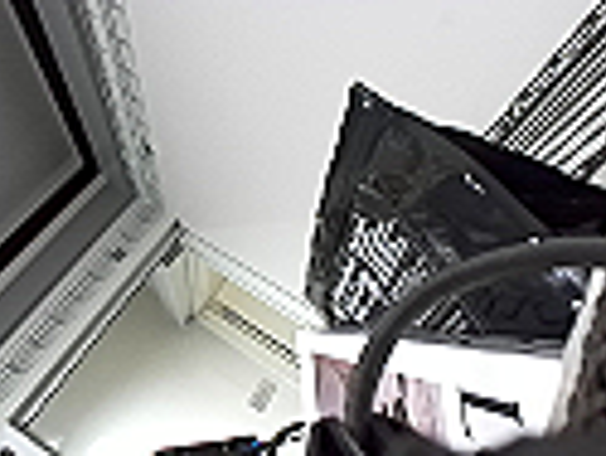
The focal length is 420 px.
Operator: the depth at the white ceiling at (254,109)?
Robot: 0.92 m
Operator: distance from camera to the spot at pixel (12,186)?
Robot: 1.43 m
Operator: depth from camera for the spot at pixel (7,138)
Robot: 1.31 m
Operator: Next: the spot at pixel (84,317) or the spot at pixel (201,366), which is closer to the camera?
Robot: the spot at pixel (84,317)
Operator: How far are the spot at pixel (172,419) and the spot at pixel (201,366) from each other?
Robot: 0.34 m
